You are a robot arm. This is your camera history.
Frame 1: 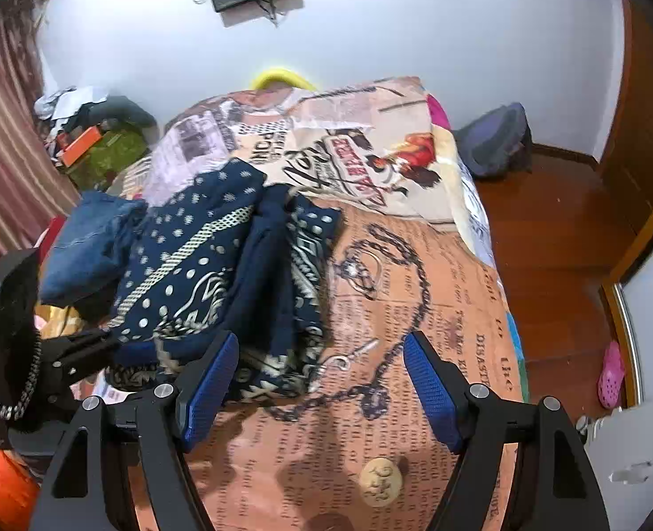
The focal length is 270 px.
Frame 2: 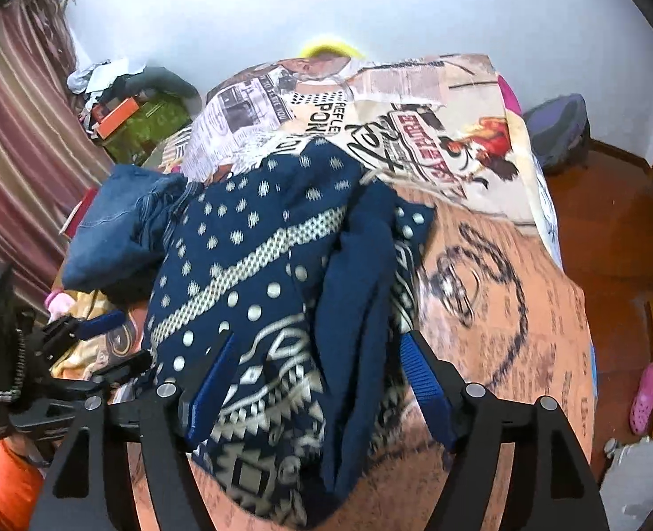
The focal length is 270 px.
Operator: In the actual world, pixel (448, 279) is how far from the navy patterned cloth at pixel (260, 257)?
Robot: 13.9 centimetres.
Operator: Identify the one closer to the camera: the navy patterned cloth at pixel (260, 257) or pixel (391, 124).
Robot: The navy patterned cloth at pixel (260, 257).
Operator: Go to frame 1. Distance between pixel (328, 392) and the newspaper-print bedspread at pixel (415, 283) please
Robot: 13.2 centimetres.
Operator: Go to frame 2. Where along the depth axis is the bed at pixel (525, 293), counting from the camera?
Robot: 18.8 centimetres.
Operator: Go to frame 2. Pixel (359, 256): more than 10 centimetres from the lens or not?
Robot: Yes.
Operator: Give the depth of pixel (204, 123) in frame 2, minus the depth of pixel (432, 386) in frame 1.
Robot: 45.4 centimetres.
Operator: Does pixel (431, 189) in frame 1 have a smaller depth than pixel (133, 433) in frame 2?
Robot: No.
